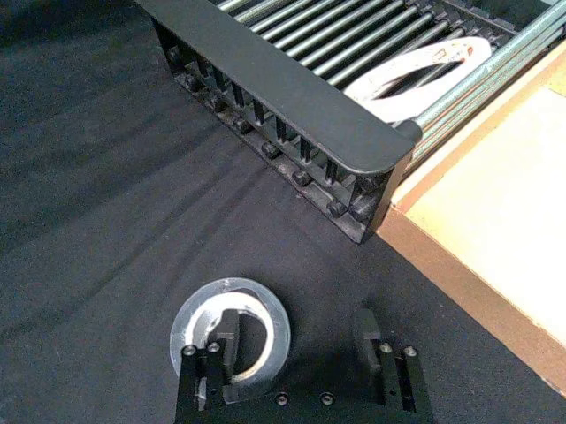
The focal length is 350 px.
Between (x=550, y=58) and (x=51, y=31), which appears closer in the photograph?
(x=550, y=58)

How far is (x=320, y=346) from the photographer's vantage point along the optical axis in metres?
0.189

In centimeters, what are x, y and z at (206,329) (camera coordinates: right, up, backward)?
(-4.1, -5.9, -18.2)

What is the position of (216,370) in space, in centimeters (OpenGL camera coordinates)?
(-2.9, -6.6, -14.8)

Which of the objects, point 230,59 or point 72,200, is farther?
point 72,200

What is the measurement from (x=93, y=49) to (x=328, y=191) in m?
0.278

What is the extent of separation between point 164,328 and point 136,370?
25mm

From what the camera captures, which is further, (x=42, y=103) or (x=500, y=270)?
(x=42, y=103)

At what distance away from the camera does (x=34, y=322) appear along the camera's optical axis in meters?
0.203

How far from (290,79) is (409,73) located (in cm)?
14.4

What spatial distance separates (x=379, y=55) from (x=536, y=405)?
0.259 meters

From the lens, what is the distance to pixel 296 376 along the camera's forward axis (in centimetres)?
18.3

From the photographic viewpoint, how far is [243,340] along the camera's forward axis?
19.0 centimetres

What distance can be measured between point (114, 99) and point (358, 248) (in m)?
0.237

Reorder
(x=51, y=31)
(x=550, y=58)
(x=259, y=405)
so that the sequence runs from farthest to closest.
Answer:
1. (x=51, y=31)
2. (x=550, y=58)
3. (x=259, y=405)

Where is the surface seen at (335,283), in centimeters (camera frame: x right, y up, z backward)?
(3.0, -3.9, -20.6)

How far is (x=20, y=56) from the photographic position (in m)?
0.329

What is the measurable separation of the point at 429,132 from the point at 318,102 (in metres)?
0.063

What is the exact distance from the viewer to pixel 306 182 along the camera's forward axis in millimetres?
231

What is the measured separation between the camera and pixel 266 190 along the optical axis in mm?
240

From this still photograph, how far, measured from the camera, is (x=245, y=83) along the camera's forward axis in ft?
0.543

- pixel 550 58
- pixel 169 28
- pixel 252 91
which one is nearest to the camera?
pixel 252 91

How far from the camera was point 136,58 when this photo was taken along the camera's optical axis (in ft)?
1.043
